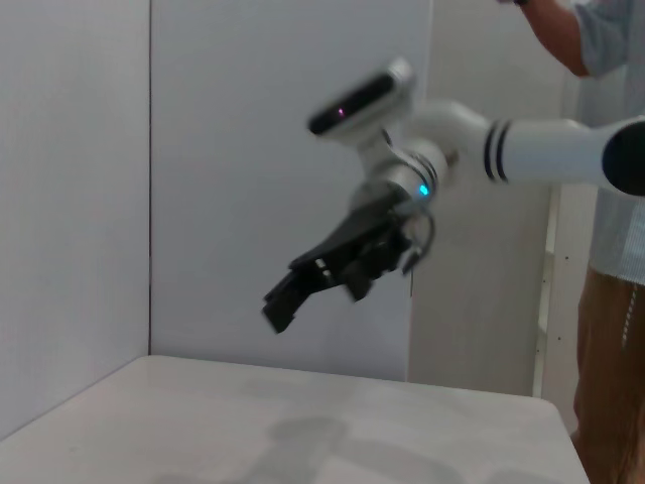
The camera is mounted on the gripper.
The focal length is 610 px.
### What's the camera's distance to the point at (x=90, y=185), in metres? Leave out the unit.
0.761

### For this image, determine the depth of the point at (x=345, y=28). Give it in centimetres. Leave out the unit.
86.4

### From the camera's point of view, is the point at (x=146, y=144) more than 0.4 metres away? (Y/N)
Y

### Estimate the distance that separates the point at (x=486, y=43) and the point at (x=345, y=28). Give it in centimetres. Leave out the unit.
110.9

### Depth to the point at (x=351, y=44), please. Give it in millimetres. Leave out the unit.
867

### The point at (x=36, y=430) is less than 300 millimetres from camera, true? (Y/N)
N

